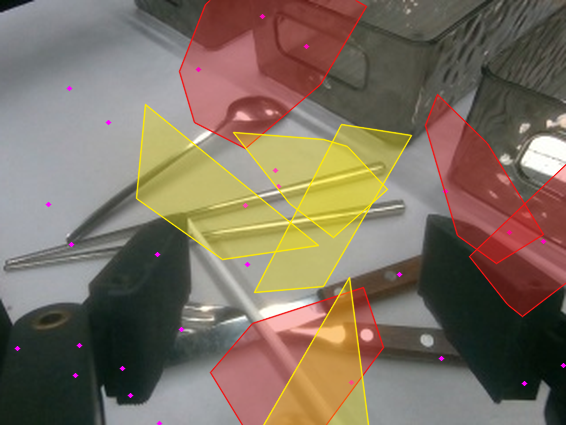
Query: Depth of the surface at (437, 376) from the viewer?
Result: approximately 17.5 cm
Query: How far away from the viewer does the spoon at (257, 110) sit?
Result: approximately 28.7 cm
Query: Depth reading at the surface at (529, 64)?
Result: approximately 22.8 cm
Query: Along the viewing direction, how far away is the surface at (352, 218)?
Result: approximately 23.0 cm
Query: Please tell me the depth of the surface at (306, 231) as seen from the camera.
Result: approximately 22.9 cm
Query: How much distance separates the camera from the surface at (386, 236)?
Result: approximately 22.2 cm
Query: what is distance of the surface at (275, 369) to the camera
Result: approximately 18.1 cm
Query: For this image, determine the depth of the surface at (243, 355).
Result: approximately 18.6 cm
